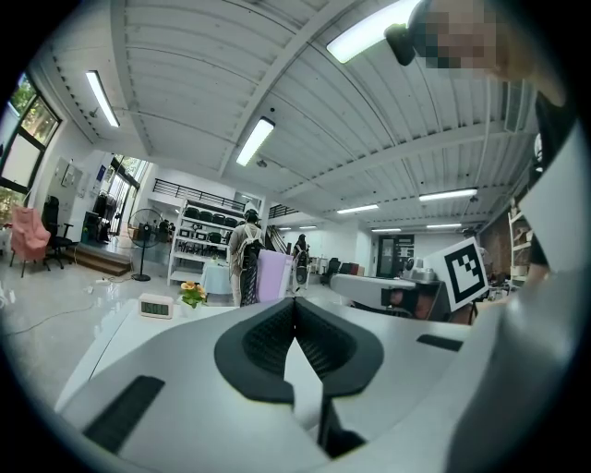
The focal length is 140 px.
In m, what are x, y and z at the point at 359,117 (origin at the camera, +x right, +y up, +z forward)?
(0.870, 1.481, 1.412)

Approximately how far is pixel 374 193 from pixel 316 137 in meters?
2.278

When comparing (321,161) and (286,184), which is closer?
(321,161)

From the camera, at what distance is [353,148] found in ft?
6.546

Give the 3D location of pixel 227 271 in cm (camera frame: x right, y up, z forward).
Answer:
(-112.8, -69.2, 222.9)

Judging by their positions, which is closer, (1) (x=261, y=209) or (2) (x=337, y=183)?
(2) (x=337, y=183)

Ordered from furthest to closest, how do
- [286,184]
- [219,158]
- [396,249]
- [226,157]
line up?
[396,249] → [286,184] → [219,158] → [226,157]

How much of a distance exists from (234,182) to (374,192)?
3.718 meters

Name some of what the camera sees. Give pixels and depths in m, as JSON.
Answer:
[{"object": "folder", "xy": [272, 276], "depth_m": 0.514}]

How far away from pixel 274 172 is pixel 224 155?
118.0 cm

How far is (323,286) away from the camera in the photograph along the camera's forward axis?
4.590m

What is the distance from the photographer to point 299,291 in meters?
3.657

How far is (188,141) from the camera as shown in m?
2.106

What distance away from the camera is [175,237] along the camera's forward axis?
7.471 ft

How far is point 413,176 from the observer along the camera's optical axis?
2204mm

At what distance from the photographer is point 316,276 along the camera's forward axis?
530.8cm

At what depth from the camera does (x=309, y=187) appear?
3.281 meters

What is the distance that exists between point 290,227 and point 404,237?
490.6cm
